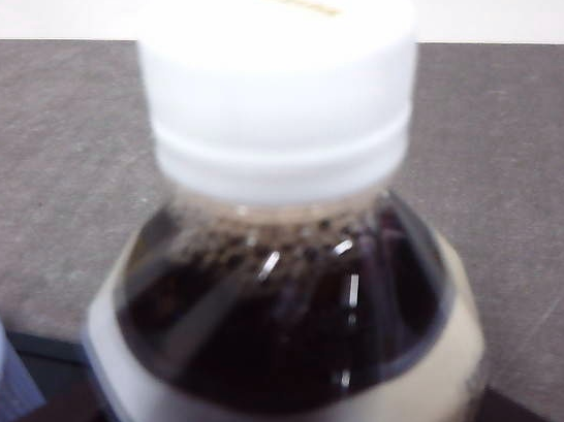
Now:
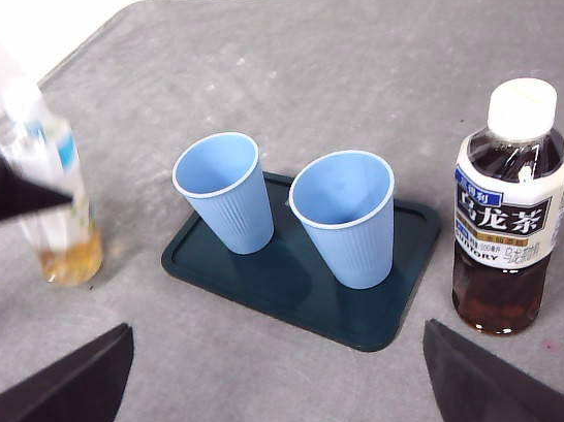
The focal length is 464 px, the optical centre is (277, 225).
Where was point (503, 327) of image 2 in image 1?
out of view
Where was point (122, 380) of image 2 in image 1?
on the gripper
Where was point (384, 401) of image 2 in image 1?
out of view
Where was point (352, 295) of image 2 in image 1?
out of view
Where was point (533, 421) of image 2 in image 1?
on the gripper
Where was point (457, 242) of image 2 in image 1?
out of view
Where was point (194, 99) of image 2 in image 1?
out of view
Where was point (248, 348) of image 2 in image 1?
out of view
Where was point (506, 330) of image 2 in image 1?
out of view
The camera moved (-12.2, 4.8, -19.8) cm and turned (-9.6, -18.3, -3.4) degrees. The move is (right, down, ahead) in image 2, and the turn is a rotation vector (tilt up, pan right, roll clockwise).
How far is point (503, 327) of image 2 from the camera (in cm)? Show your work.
Match in image 1: out of view, so can't triangulate
Depth by eye ≈ 36.3 cm
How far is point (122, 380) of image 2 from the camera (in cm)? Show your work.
Match in image 1: it moves with the camera, so can't triangulate
Depth by eye ≈ 11.5 cm
